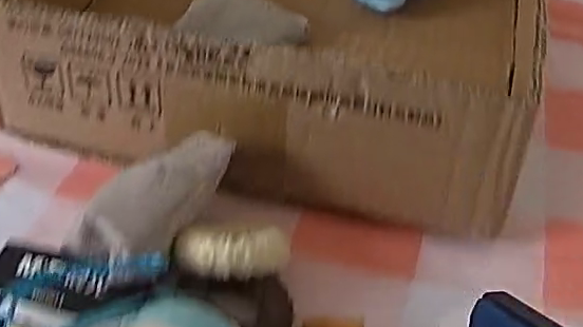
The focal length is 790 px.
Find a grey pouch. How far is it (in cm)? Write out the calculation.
Pixel: (244, 11)
Opposite edges: (192, 1), (306, 39)
Span in pixels = sqrt((306 - 192)**2 + (39 - 1)**2) = 120 px
Real span ~ 6.3 cm
Depth = focal length * real span / span in pixels = 790 * 6.3 / 120 = 41.5 cm
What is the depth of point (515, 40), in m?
0.44
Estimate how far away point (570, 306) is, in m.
0.30
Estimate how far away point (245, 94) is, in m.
0.32
